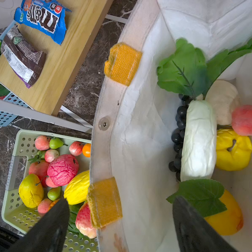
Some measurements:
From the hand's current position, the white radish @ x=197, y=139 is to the right.
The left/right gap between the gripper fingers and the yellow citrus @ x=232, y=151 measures 6.7 inches to the right.
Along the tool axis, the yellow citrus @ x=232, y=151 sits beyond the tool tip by 4.3 inches.
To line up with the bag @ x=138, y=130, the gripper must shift right.
